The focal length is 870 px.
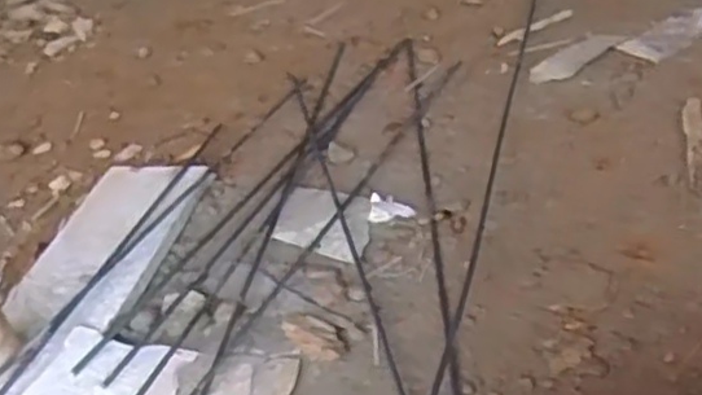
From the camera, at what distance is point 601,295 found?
2.980 feet

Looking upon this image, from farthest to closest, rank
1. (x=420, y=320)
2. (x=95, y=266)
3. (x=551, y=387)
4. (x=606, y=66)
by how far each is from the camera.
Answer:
(x=606, y=66) → (x=95, y=266) → (x=420, y=320) → (x=551, y=387)

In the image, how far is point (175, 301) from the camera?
37.76 inches

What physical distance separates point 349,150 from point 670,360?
0.512 metres

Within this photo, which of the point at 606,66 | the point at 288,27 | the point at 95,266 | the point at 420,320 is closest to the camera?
the point at 420,320

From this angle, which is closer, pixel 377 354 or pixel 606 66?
pixel 377 354

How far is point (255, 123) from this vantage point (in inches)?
49.49

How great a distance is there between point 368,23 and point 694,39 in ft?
1.723

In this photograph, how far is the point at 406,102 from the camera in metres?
1.251

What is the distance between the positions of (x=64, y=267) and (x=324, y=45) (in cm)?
60.9

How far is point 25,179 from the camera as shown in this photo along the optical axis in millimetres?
1237

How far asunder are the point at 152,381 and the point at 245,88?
0.594 meters

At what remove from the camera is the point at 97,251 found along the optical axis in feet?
3.407

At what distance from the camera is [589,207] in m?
1.019

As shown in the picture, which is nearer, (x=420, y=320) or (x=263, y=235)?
(x=420, y=320)

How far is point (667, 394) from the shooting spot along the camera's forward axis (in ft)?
2.602

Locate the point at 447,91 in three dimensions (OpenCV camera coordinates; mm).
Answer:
(141, -155, 1268)

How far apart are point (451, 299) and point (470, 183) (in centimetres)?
19.7

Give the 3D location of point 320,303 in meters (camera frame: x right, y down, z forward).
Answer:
(-0.033, 0.115, 0.941)

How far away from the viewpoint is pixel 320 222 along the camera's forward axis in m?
1.053

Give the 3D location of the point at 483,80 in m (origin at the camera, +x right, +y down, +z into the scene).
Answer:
(0.197, -0.173, 1.288)

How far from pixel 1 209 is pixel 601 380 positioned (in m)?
0.809

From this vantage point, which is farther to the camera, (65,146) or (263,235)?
(65,146)
